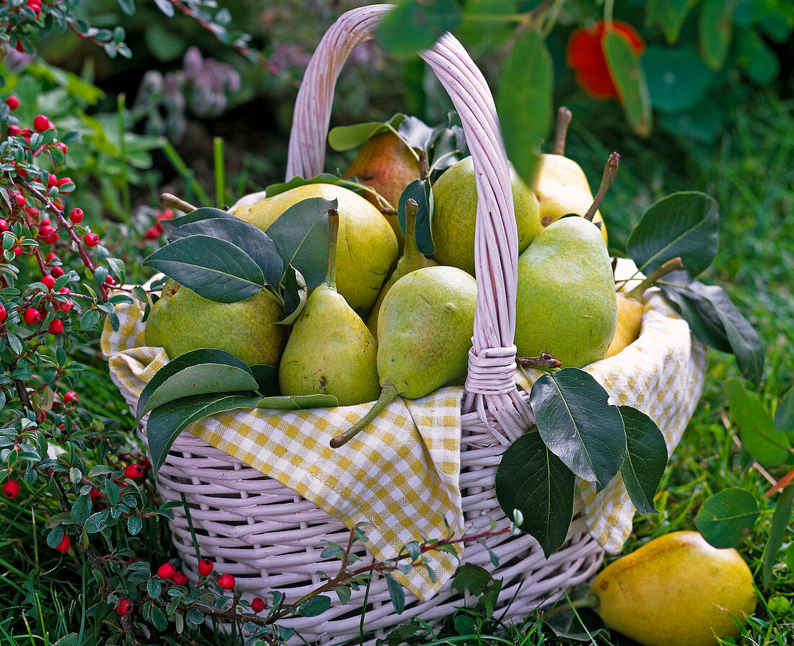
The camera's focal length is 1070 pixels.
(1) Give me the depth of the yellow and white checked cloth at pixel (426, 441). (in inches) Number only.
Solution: 25.6
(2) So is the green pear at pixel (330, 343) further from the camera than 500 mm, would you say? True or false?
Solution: True.
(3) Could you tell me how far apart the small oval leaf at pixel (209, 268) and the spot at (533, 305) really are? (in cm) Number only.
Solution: 21.3
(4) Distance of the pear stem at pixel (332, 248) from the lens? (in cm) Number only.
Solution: 70.3
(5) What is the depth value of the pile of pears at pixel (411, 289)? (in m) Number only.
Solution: 0.689
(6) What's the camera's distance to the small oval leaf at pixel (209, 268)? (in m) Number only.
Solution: 0.692
